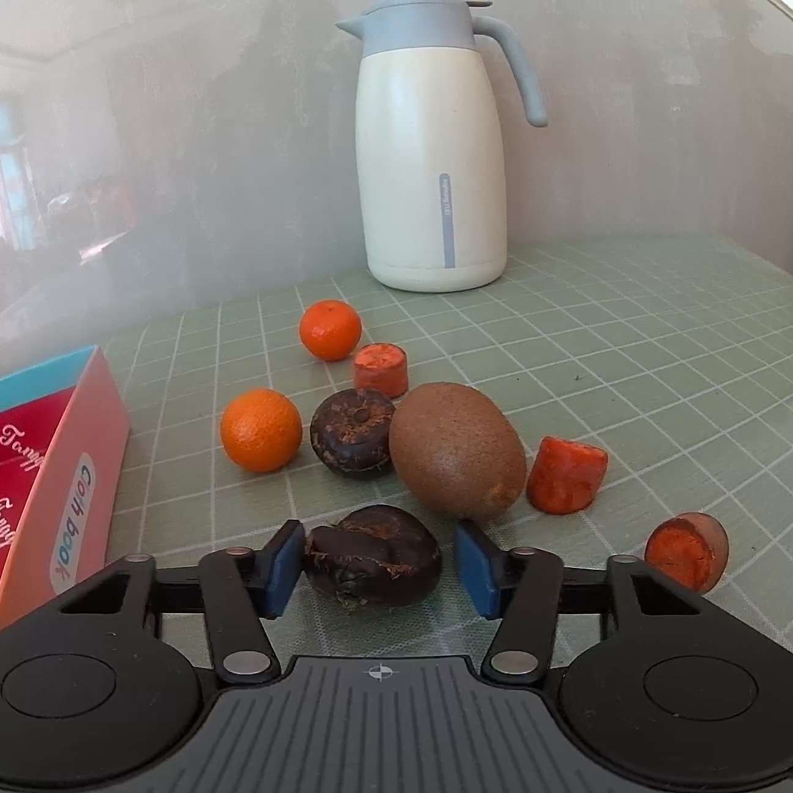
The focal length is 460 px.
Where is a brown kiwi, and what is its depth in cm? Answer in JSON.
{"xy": [457, 452], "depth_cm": 15.0}
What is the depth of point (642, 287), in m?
0.357
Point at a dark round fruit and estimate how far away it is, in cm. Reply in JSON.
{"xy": [379, 557], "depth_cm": 12.2}
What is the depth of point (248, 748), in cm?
4.3
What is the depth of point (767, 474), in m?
0.166
